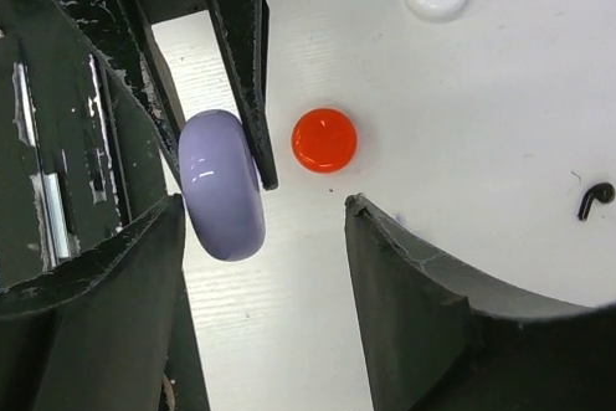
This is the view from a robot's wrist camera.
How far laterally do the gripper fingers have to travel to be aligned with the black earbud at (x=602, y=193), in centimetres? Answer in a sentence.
I need to move sideways to line up with the black earbud at (x=602, y=193), and the move is 23.9 centimetres right.

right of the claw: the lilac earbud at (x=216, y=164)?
No.

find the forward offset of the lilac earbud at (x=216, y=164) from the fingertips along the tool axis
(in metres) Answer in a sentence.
The forward distance from the fingertips along the tool axis to the lilac earbud at (x=216, y=164) is 0.007 metres.

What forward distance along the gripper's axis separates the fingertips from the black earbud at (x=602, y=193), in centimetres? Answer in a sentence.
The approach depth from the fingertips to the black earbud at (x=602, y=193) is about 11.0 centimetres.

